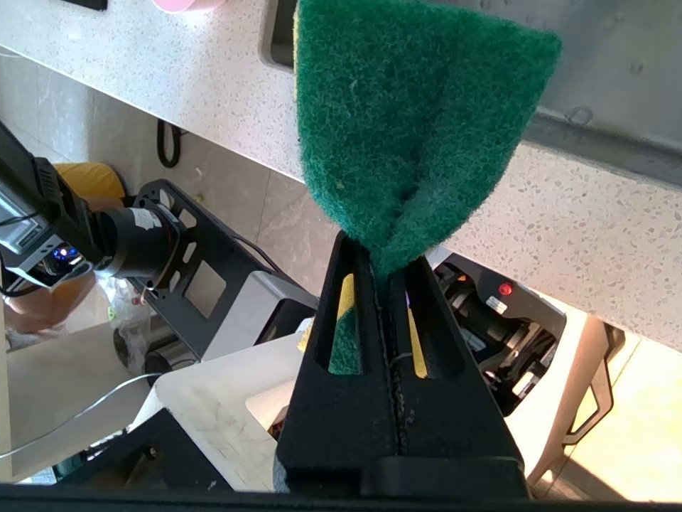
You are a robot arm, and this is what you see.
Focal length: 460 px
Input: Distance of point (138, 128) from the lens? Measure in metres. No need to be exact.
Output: approximately 2.08 m
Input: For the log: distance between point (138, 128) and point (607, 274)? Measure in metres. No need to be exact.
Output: approximately 2.17 m
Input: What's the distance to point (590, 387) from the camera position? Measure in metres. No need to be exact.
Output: approximately 0.96 m
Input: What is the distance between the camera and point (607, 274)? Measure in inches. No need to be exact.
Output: approximately 13 in
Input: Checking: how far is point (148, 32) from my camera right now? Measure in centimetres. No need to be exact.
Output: approximately 56 cm
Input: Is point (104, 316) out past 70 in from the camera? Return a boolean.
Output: true
